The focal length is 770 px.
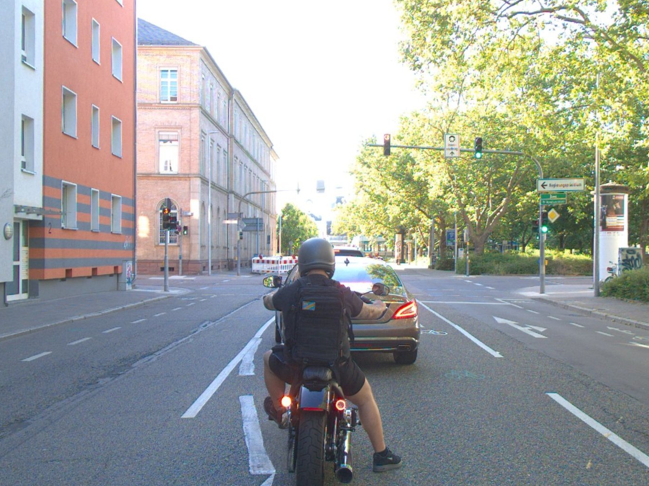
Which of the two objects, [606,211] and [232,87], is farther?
[232,87]

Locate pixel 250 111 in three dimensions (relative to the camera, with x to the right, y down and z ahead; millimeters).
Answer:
(-6549, -11150, 69207)

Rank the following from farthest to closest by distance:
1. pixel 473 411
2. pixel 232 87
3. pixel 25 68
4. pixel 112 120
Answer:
1. pixel 232 87
2. pixel 112 120
3. pixel 25 68
4. pixel 473 411

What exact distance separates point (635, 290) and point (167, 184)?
106ft

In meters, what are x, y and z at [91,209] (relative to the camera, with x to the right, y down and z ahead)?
(-7.80, -1.06, 26.19)

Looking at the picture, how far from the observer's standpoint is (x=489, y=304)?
23.8 metres

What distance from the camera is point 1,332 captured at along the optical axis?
14.9 metres

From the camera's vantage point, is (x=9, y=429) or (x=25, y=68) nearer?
(x=9, y=429)

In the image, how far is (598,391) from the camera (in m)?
8.57

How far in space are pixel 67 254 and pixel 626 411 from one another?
64.5ft

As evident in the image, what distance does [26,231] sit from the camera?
72.4ft

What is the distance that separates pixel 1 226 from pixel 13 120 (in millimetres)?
2682

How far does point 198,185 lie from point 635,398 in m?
42.1

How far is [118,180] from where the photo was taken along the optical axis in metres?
29.3

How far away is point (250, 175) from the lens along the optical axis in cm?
7341

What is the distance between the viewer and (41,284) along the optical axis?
880 inches

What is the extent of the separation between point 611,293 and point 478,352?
15.4 m

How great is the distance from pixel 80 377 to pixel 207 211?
42.2m

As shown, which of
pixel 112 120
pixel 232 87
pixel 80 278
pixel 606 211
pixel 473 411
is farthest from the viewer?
pixel 232 87

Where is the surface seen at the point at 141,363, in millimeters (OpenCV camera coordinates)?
(-2615, 1644, 11105)

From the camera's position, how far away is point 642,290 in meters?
22.7

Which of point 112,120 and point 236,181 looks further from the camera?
point 236,181

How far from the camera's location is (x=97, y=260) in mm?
26697
